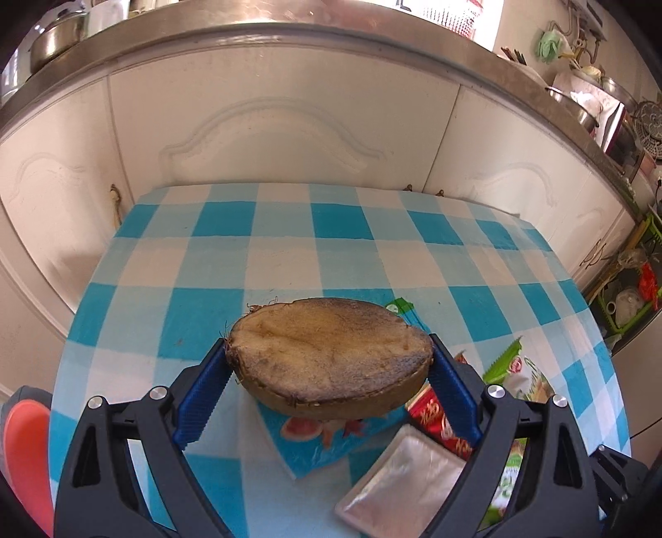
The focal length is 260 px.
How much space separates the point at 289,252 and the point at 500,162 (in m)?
0.330

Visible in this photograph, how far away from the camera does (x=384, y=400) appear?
0.080m

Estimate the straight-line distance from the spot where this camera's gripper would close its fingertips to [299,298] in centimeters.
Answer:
5.2

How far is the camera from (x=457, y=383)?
0.074m

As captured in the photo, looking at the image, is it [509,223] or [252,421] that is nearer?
[252,421]

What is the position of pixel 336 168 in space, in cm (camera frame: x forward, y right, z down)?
(28.4, 1.1, -12.1)

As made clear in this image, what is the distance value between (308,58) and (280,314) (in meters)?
0.234

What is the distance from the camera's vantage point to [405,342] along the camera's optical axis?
97 mm

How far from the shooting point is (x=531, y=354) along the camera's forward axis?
0.544 ft

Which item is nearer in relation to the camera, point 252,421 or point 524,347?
point 252,421

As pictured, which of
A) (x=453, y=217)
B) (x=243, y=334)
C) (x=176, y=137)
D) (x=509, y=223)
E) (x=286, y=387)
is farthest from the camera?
(x=509, y=223)

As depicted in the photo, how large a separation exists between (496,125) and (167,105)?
1.307 feet

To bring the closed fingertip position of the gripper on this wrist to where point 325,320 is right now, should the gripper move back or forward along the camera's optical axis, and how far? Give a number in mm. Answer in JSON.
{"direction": "back", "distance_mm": 20}

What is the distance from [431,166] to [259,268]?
0.251m

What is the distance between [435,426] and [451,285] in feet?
0.430

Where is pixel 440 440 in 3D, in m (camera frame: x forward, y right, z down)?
(0.107, 0.063, 0.094)

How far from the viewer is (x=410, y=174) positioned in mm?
298

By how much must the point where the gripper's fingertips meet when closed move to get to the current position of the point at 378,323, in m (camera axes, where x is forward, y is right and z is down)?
(-0.022, 0.023, -0.012)

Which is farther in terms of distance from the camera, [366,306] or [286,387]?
[366,306]

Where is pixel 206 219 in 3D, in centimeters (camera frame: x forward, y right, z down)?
(21.9, -11.5, -4.8)

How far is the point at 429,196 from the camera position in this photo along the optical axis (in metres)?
0.311

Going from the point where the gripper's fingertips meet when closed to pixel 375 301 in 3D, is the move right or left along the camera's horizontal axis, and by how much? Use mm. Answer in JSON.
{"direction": "right", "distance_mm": 36}

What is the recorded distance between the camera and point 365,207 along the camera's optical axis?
0.883 ft

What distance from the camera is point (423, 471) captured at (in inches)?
3.77

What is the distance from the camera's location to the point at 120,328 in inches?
5.17

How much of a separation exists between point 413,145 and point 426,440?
29.5 cm

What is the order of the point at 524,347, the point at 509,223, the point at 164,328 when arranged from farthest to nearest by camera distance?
the point at 509,223 > the point at 524,347 > the point at 164,328
